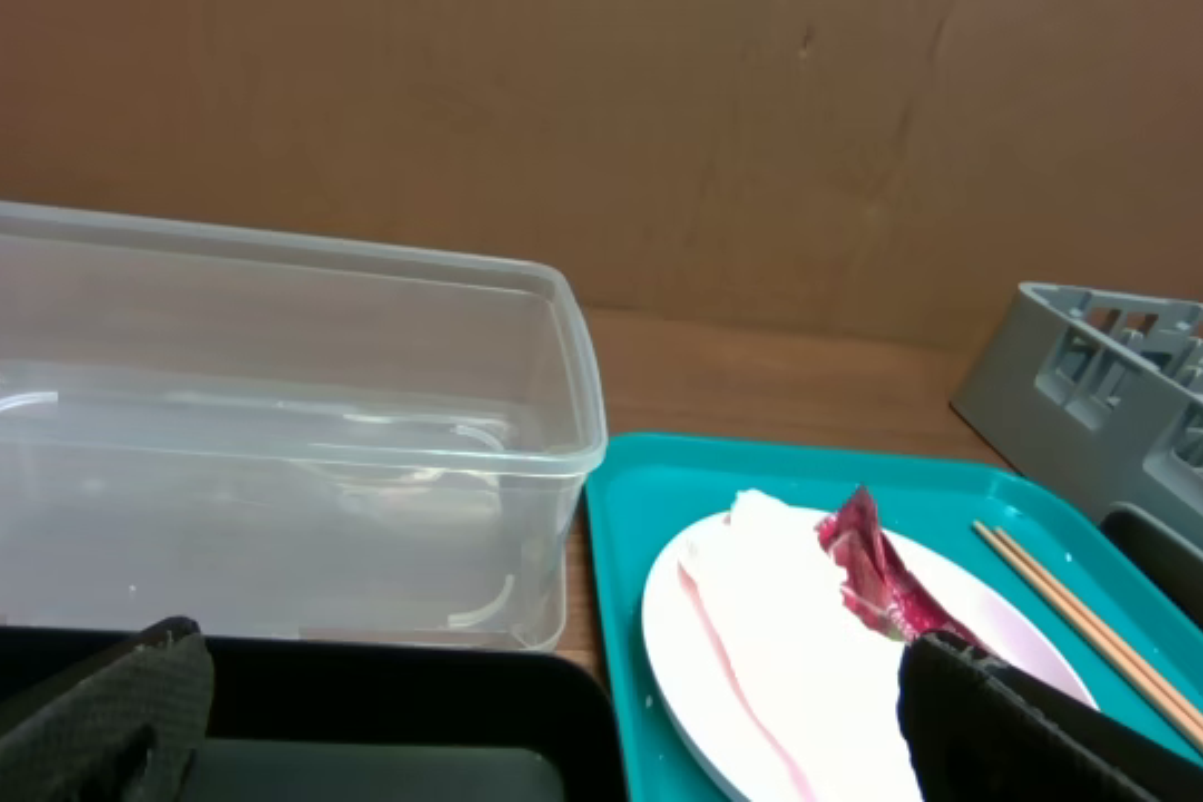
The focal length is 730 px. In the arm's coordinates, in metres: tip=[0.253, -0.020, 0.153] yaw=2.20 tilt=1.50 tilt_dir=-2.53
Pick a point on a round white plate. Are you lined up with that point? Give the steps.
Round white plate: pixel (718, 727)
Going straight down, the gripper lands: below the picture
Offset right in the picture: about 0.088 m
Offset up in the picture: about 0.109 m
Picture right, in the arm's axes = (cos(yaw), sin(yaw)) = (cos(2.20), sin(2.20)) = (-0.589, 0.808)
Picture up, in the arm's axes = (-sin(yaw), cos(yaw)) = (-0.808, -0.589)
Move = offset right * picture right + offset up * picture up = 0.088 * (-0.589, 0.808) + 0.109 * (-0.808, -0.589) = (-0.140, 0.007) m
New position = tip + move = (0.253, -0.020) + (-0.140, 0.007) = (0.113, -0.013) m
Length of the move = sqrt((-0.140)^2 + 0.007^2) = 0.140 m
Lined up (within 0.02 m)? 0.140 >= 0.02, so no
